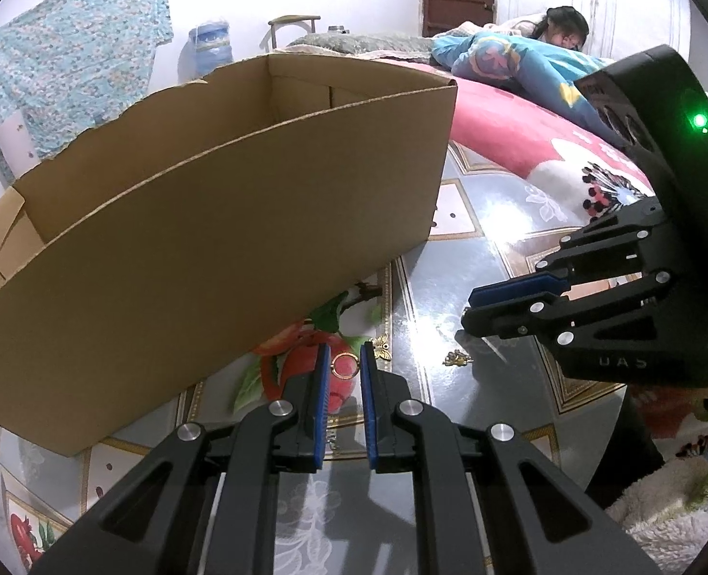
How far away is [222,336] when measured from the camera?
0.13m

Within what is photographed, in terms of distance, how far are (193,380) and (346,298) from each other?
101 mm

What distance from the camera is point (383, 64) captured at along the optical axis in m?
0.14

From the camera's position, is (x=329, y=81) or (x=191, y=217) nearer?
(x=191, y=217)

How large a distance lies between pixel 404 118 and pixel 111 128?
0.831 feet

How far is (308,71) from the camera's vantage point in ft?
0.64

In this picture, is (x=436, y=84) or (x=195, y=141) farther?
(x=195, y=141)

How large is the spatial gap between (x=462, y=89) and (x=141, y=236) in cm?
51.9

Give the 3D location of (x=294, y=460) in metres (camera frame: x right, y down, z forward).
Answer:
(-0.015, 0.045, 0.067)

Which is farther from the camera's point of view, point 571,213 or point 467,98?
point 467,98

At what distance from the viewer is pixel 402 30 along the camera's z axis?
2001 mm

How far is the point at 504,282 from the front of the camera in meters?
0.15

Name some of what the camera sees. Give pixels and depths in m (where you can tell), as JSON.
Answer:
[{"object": "gold ring", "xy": [344, 367]}, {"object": "patterned table", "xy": [445, 305], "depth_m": 0.175}, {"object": "open cardboard box", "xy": [228, 243], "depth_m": 0.096}, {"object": "small gold butterfly charm", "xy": [381, 346]}]

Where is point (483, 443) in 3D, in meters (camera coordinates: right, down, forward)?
(0.036, 0.043, 0.068)

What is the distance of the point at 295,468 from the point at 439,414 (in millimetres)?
43

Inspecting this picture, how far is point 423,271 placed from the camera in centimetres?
19.1

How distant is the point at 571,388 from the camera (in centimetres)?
13.5

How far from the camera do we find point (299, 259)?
0.426ft
